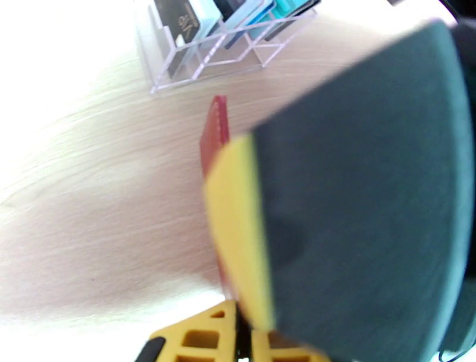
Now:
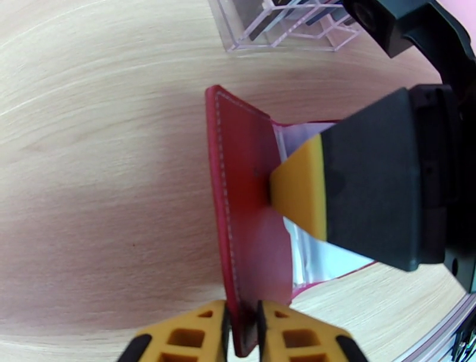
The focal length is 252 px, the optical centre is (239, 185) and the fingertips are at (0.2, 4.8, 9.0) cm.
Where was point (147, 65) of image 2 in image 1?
[83, 119]
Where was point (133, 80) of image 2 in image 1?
[73, 135]
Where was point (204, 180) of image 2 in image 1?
[139, 221]
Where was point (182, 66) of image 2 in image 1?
[111, 116]
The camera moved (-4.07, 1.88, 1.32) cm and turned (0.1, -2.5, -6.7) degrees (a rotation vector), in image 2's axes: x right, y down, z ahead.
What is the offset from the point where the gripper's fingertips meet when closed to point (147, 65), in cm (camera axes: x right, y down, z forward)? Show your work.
Match in image 1: (83, 119)
Lens distortion: too large to triangulate
Estimated depth ~ 14.3 cm
Right of the camera ~ -6.1 cm
Down from the camera ~ -8.0 cm
Offset = (right, down, depth) - fingertips = (-6.1, -8.0, 14.3) - (0.2, 4.8, 9.0) = (-6.3, -12.8, 5.3) cm
If I closed now, would that point be between the fingertips? no
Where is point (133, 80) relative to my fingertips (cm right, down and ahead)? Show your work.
Match in image 1: (73, 135)
Lens distortion: small
Without the rotation = (73, 135) rotated by (-0.1, 2.5, 6.7) degrees = (95, 119)
Shift in y = 119 - 80 = 39 px
Pixels from centre = 119 - 185 = -66 px
Depth = (focal length * move down - pixels from centre * move ahead) / shift = (252 * 1.88 - (-66) * 1.32) / 39 = (473.76 - (-87.12)) / 39 = 560.88 / 39 = 14.4 cm
Right of the camera ~ -7.0 cm
Down from the camera ~ -7.0 cm
Offset = (right, down, depth) - fingertips = (-7.0, -7.0, 14.4) - (0.2, 4.8, 9.0) = (-7.2, -11.8, 5.4) cm
If I closed now, would that point be between the fingertips? no
